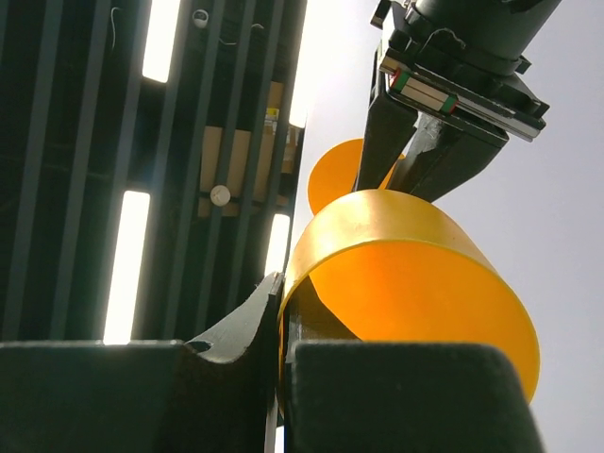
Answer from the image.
How much distance separates the camera from the spot at (112,40), in m? Just the number. -> 2.154
Tell me the distance between the spot at (187,280) and the spot at (551,204). (Unit: m) Just the number. -> 2.377
distance camera the spot at (410,277)
(Unit: m) Just the number. -> 0.158
how far behind the spot at (44,418), depth-wise, is the spot at (18,122), in m? Just the number. -> 1.847
From the viewpoint of this shot, is the spot at (187,280) under 3.6 meters away? -> yes
Work out how far the spot at (370,291) is from the camera's viewpoint. (Unit: m) Just the number. -> 0.161
I'd like the distance from the camera to the spot at (551,204). (Unit: m) Just the number. -> 0.500
Judging from the image, how far is the spot at (112,40) from the spot at (18,122), in m? Just the number. -> 0.715
